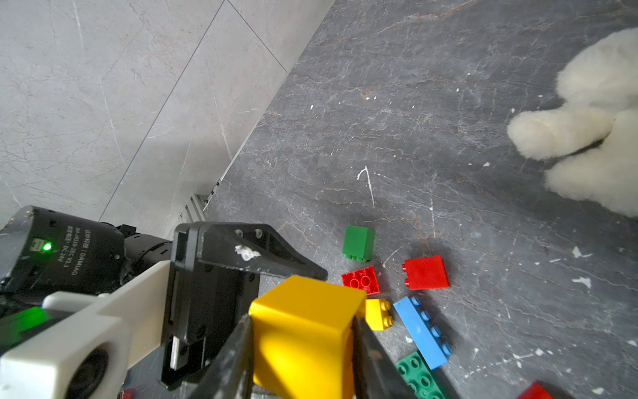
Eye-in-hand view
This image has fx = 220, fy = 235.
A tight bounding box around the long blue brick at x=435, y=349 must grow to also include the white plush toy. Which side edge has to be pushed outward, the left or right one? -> Right
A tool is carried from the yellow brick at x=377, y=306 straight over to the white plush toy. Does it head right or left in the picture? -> Right
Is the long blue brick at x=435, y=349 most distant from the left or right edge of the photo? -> Left
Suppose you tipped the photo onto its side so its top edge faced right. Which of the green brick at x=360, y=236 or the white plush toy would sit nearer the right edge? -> The white plush toy
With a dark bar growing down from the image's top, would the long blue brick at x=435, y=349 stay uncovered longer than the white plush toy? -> Yes
